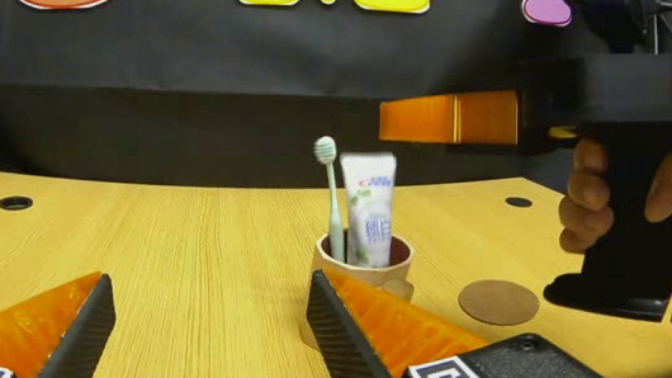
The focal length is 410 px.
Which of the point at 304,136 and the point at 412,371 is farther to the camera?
the point at 304,136

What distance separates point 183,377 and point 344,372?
0.179 meters

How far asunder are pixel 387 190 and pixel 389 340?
0.169m

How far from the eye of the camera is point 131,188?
0.550 metres

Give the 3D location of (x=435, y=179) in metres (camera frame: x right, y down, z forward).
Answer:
(0.191, -0.014, 0.760)

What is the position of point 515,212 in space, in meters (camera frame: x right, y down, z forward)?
(0.286, 0.053, 0.599)

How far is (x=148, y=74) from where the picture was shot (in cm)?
53.5

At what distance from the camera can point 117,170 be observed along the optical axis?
1.887 ft

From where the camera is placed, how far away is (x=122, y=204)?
487 millimetres

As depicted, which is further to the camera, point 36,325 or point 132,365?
point 132,365

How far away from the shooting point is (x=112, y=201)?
1.607 feet

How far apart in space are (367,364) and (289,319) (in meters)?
0.242

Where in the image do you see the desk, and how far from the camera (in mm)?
(195, 258), 395 mm

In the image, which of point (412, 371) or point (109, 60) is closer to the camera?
point (412, 371)

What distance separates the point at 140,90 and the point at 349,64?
1.091ft

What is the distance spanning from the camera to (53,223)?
390 millimetres

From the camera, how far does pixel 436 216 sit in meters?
0.568

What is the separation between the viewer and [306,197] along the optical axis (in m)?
0.612
